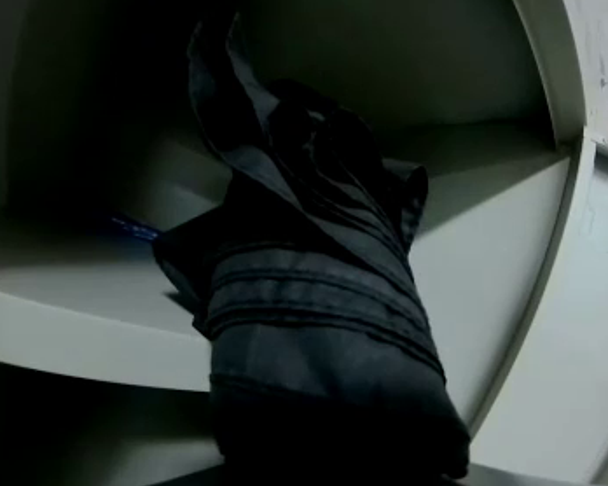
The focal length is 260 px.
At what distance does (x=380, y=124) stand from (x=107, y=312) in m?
0.336

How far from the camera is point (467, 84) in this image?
0.192 m

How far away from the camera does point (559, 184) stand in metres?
0.142

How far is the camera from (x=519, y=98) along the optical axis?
0.170 meters

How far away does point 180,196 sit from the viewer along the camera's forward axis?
1.286 ft

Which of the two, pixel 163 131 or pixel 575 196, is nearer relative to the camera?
pixel 575 196

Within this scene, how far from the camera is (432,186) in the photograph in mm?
237

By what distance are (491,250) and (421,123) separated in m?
0.176

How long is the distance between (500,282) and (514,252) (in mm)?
24

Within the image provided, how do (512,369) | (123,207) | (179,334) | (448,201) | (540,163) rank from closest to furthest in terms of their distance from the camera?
(179,334) → (512,369) → (540,163) → (448,201) → (123,207)

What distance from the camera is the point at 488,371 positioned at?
128mm

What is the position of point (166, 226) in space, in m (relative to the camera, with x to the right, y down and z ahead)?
(-0.201, -0.031, 0.386)

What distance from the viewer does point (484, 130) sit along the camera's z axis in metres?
0.215

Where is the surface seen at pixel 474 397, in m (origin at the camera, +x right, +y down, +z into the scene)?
(0.109, 0.094, 0.126)

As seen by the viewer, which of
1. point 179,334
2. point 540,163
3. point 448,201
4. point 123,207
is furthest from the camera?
point 123,207

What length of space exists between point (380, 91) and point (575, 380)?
0.304 m

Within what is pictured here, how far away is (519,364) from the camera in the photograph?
0.348 ft

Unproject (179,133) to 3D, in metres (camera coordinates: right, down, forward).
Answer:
(-0.179, -0.162, 0.379)

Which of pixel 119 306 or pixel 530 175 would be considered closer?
pixel 119 306

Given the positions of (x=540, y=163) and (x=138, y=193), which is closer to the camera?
(x=540, y=163)

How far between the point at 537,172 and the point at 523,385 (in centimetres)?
15.8

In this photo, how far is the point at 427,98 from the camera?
0.238m

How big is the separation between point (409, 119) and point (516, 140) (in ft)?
0.403
